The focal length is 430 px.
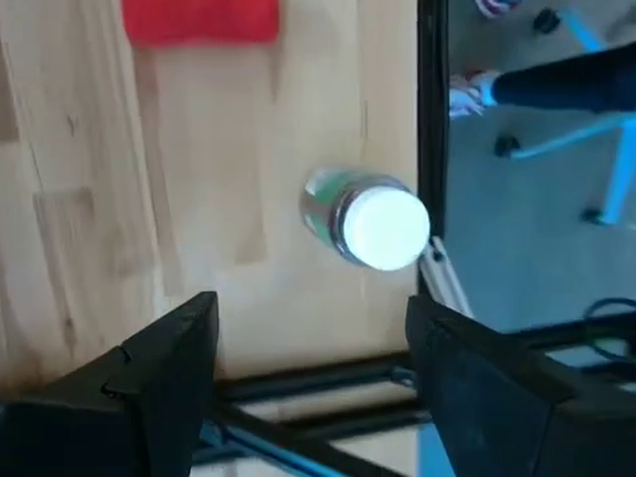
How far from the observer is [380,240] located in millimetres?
268

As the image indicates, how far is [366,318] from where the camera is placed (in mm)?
409

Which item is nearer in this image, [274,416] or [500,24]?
[274,416]

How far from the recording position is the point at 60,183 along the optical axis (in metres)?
0.312

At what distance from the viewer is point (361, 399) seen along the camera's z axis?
415 millimetres

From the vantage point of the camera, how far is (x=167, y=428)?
6.7 cm

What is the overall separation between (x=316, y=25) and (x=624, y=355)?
17.50 inches

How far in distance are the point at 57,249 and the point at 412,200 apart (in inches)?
10.64

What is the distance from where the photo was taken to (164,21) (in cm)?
27.5

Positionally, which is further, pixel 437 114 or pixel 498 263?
pixel 498 263

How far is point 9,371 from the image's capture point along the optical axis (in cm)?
33.0

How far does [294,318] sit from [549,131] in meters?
1.276

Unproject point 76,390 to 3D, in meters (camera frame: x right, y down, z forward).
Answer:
(-0.034, 0.021, 0.056)

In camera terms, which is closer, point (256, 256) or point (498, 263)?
point (256, 256)

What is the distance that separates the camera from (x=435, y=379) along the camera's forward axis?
0.092 m

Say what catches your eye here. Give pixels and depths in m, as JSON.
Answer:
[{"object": "white-capped bottle", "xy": [369, 221], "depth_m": 0.267}]

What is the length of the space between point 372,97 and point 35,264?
30.5 cm

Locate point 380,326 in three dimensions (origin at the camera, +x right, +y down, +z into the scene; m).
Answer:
(0.059, 0.084, 0.415)
